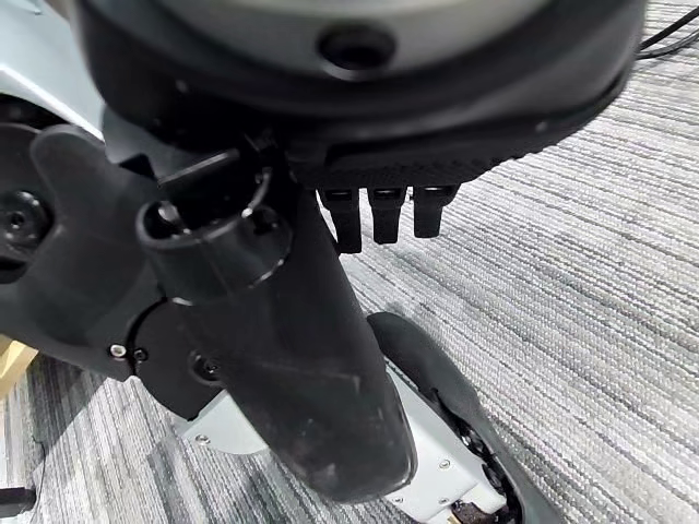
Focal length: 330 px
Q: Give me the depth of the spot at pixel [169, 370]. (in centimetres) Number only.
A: 9.6
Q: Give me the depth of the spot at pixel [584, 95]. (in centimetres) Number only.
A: 4.7
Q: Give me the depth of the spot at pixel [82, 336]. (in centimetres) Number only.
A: 8.6
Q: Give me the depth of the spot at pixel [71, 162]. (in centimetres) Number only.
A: 7.1
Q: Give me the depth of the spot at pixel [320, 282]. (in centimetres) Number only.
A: 6.9
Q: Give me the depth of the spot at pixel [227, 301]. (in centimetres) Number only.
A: 5.9
